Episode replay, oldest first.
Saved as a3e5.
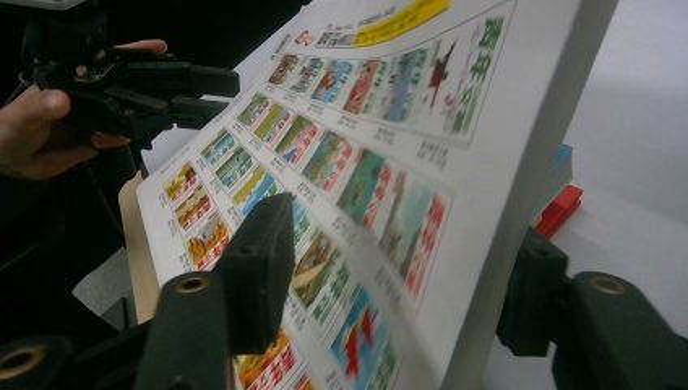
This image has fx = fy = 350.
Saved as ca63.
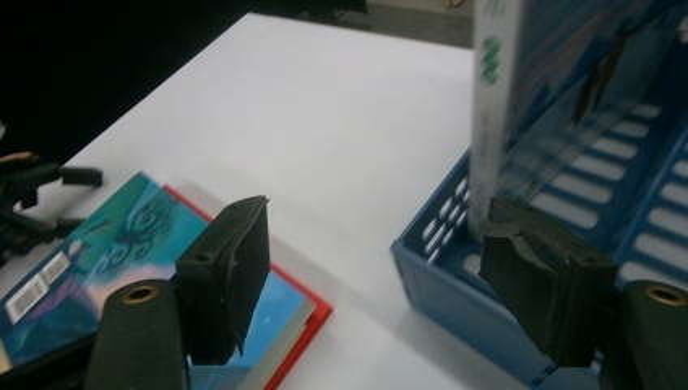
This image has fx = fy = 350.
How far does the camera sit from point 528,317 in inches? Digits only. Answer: 3.2
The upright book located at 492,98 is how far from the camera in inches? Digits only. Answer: 6.1
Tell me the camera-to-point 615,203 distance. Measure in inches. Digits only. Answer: 9.8
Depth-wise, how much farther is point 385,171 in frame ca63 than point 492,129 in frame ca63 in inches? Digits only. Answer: 6.1
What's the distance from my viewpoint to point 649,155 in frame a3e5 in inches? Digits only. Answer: 6.3
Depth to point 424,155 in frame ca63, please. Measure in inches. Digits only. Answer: 12.7
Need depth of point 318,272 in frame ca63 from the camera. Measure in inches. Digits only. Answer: 11.1
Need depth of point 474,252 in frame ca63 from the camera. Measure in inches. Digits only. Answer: 10.0
